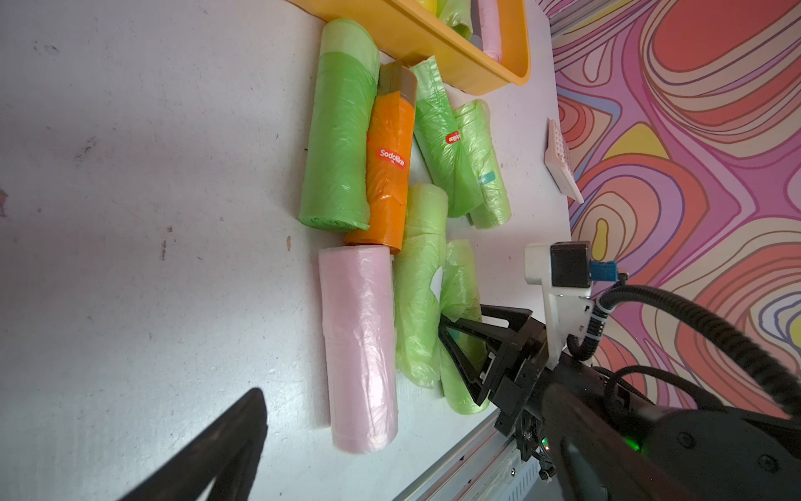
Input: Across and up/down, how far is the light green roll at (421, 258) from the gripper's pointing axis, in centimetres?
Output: 1.6 cm to the right, 2.5 cm down
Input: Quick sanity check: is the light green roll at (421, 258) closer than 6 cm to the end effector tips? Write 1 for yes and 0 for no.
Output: 0
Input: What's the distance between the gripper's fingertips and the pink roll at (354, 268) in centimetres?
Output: 10.5 cm
